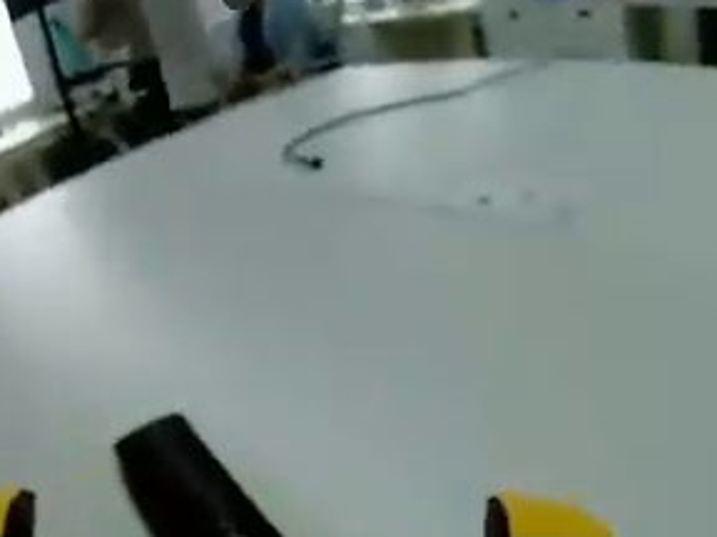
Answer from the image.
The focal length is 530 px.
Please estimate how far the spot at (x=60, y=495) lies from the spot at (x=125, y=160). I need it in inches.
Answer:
28.2
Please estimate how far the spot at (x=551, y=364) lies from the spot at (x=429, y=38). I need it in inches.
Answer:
120.2
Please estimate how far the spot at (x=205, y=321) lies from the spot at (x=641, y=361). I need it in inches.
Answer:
9.8
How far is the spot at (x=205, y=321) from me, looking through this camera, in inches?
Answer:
12.5
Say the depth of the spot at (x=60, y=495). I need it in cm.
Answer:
19.9
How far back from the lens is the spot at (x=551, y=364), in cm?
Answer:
23.2
